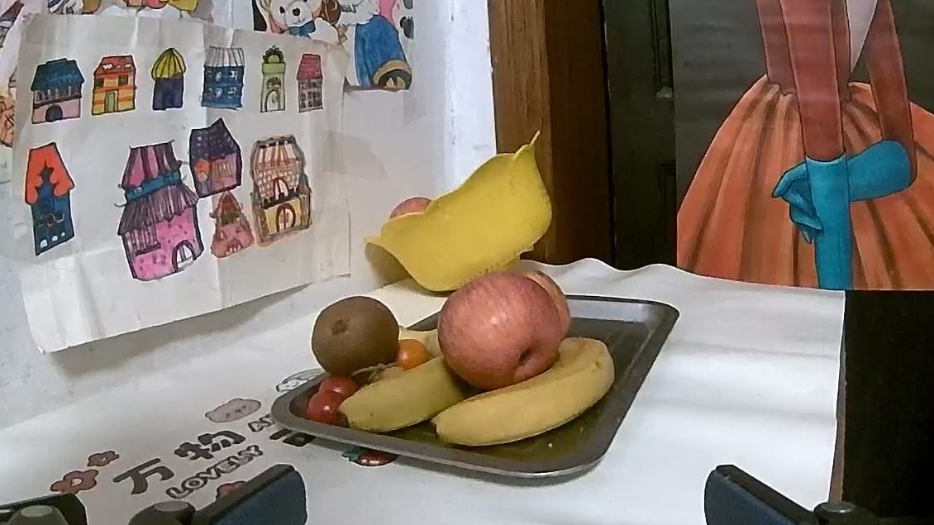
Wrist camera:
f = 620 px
1. I'm trying to tell which is farther from the camera, the kiwi at column 357, row 331 or the metal tray at column 504, row 462. Answer in JSON.
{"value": "kiwi"}
2. Determine the physical width of the kiwi at column 357, row 331. Report lengths in mm. Answer in JSON.
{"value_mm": 56}
3. The large red apple at column 499, row 328 — how wide is it in reality? Report lengths in mm. Answer in JSON.
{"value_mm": 68}
